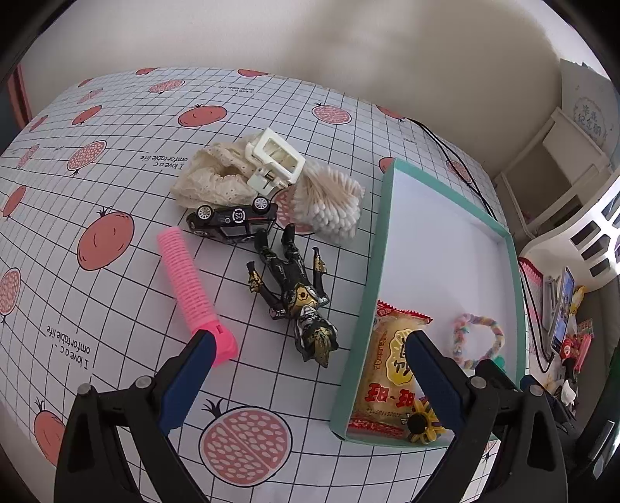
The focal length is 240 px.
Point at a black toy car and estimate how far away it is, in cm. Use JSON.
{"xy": [237, 224], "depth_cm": 17.2}
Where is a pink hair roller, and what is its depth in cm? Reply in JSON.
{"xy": [198, 311], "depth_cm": 13.9}
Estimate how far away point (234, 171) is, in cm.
19.4
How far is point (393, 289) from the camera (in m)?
0.209
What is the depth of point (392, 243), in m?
0.231
